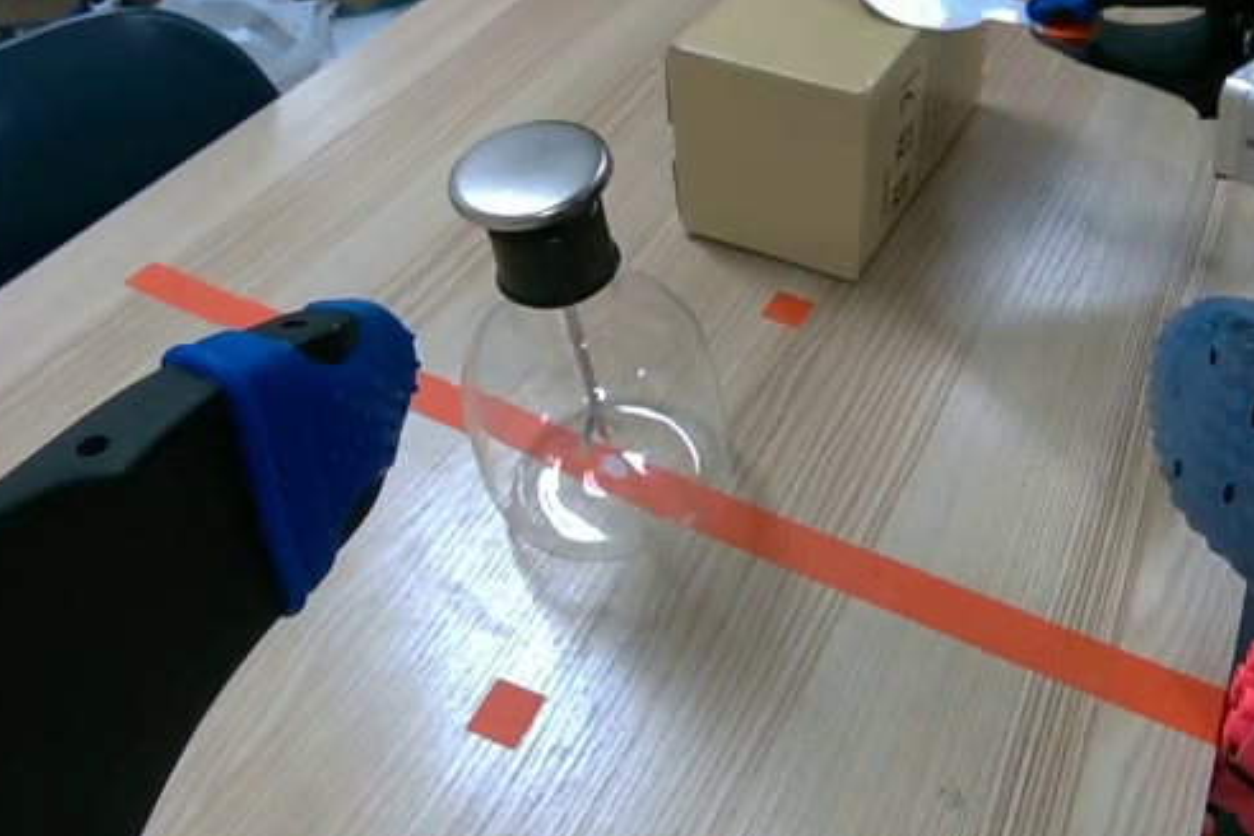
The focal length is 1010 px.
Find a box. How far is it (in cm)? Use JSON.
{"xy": [816, 110], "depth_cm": 42.4}
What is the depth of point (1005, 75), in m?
0.604
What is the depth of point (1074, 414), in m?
0.410
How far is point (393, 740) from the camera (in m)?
0.332
